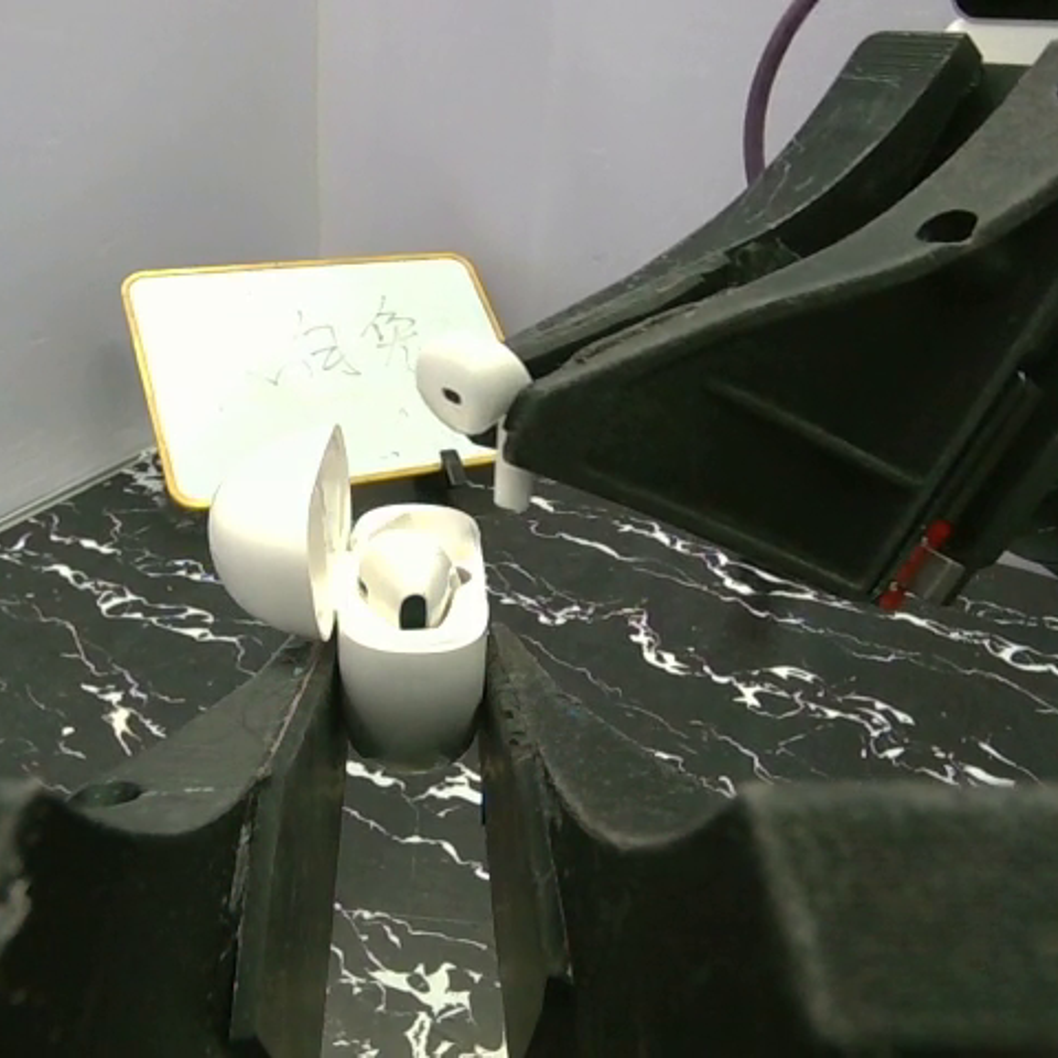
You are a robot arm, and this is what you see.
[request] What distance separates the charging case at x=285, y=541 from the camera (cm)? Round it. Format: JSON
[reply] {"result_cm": 11}
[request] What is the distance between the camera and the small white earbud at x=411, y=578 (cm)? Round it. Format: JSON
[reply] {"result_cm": 12}
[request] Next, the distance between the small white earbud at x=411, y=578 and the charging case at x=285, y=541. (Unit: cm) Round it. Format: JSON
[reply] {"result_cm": 2}
